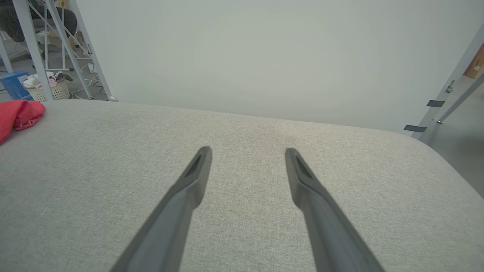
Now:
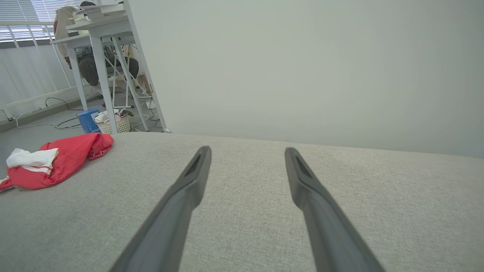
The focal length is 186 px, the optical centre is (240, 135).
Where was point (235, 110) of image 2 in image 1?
[188, 79]
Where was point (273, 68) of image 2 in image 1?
[225, 37]
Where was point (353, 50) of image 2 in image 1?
[301, 27]
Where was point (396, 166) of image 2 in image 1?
[322, 136]
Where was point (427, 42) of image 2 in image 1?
[363, 26]
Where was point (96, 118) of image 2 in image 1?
[25, 83]
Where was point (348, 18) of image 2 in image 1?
out of view
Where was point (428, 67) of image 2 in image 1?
[362, 50]
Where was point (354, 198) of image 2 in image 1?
[282, 163]
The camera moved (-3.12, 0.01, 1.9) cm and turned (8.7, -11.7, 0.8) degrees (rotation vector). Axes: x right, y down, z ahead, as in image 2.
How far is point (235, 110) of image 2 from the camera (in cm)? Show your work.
Match in image 1: (188, 79)
Lens distortion: small
Corrected for the turn = (188, 79) rotated by (-8.7, 11.7, -0.8) degrees = (228, 111)
Parallax in x = 228 - 235 = -7 px, too small to triangulate
Estimated depth ≈ 70.2 cm
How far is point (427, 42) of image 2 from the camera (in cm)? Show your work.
Match in image 1: (363, 26)
Lens distortion: too large to triangulate
Estimated depth ≈ 41.1 cm
